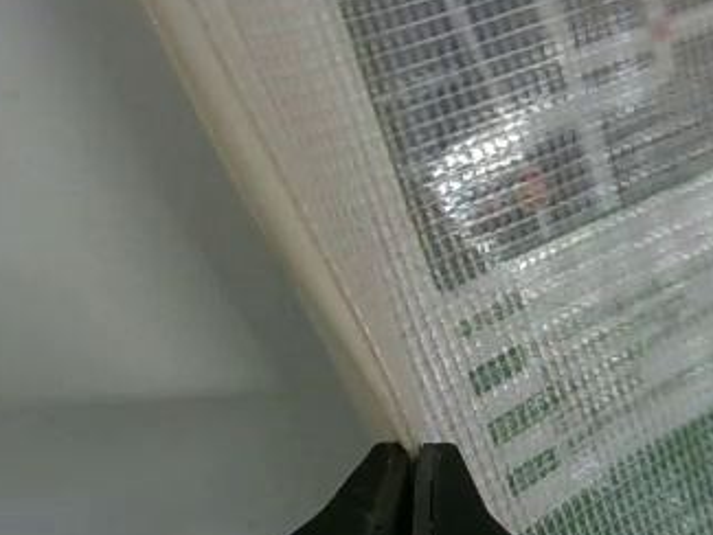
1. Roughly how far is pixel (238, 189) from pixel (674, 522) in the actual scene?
4.8 inches
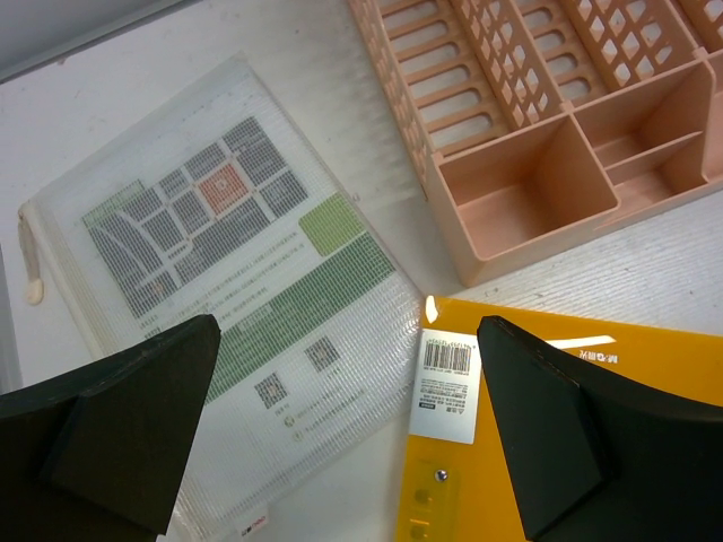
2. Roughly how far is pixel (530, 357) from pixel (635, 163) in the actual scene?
9.1 inches
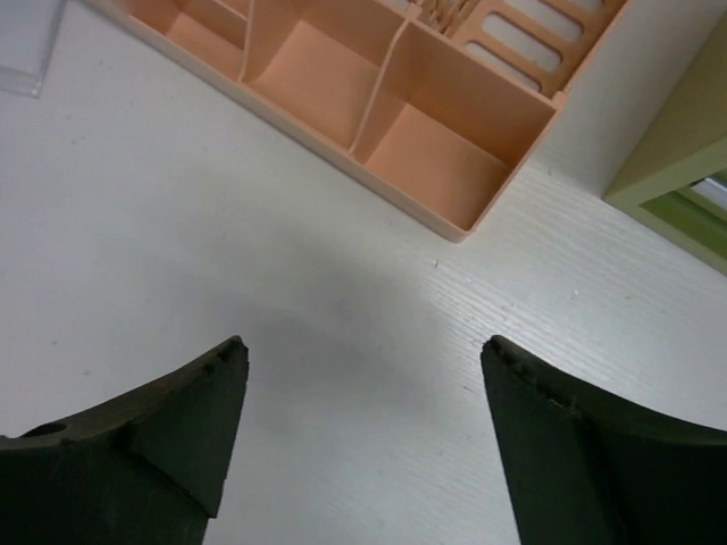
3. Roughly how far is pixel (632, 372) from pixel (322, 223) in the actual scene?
8.5 inches
